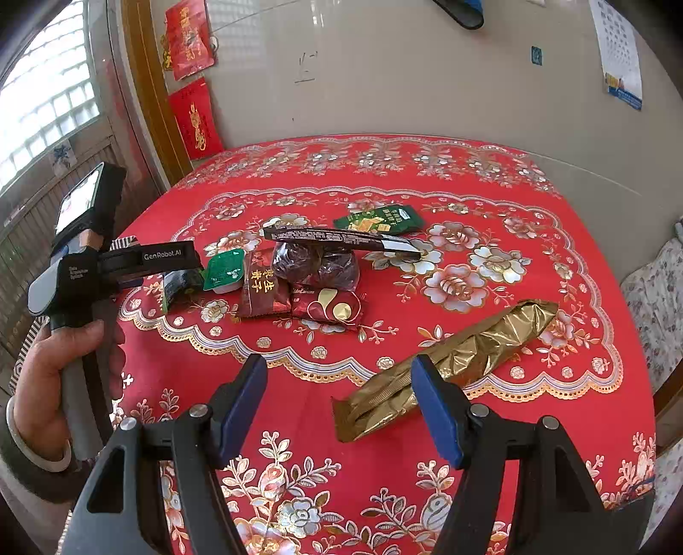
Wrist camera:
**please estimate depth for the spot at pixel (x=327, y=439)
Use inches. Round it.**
About 6 inches.

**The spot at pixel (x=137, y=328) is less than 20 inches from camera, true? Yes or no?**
Yes.

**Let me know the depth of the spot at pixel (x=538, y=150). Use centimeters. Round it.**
About 45 centimeters.

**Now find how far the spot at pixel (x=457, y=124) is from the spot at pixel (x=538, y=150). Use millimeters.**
About 225 millimeters.

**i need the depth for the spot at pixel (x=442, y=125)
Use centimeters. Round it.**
About 50 centimeters.

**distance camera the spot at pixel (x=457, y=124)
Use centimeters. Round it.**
About 48 centimeters.

